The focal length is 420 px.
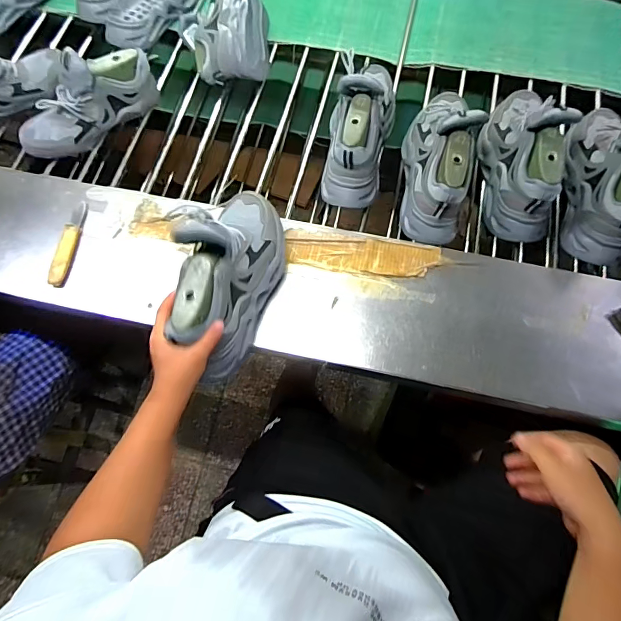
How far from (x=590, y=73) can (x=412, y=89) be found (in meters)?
0.472

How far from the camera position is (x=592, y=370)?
0.653 metres

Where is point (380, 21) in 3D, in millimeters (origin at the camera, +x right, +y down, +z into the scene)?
(161, -664, 966)

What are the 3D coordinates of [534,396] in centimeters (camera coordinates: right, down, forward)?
(34.3, 13.1, 64.4)

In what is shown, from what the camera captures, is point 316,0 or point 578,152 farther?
point 316,0

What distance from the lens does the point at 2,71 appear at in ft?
2.587

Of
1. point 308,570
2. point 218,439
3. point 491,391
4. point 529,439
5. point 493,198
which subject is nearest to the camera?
point 308,570

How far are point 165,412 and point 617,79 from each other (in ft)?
3.618

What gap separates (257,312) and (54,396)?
1.582ft

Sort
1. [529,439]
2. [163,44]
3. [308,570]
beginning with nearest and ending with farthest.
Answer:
[308,570] → [529,439] → [163,44]

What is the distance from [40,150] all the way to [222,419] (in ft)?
2.811

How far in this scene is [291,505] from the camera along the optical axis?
525mm

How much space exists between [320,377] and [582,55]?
3.480 ft

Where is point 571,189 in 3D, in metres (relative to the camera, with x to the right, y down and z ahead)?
(0.482, -0.224, 0.777)

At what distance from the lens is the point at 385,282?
70.1 centimetres

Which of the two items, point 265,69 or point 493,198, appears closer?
point 493,198

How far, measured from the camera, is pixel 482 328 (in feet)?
2.238

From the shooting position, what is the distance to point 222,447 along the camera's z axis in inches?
50.25

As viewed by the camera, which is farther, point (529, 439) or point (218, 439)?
point (218, 439)

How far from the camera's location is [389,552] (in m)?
0.445

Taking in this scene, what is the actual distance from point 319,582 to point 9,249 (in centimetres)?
73.4

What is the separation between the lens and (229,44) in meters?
0.834

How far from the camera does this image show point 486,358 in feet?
2.191
